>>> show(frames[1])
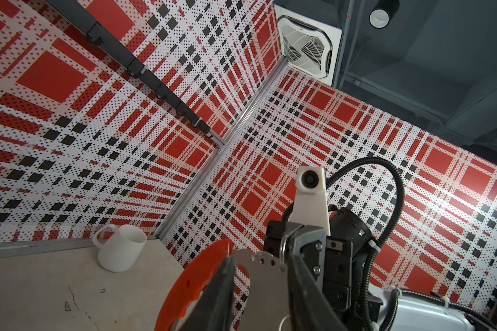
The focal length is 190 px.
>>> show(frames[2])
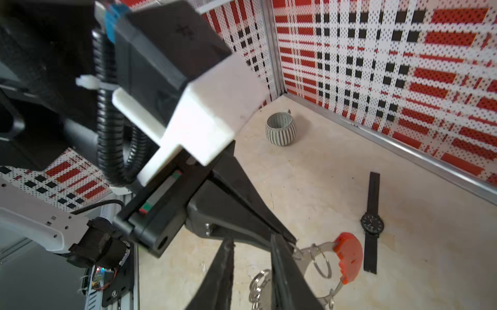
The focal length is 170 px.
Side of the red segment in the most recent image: right.
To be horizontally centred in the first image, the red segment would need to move right.
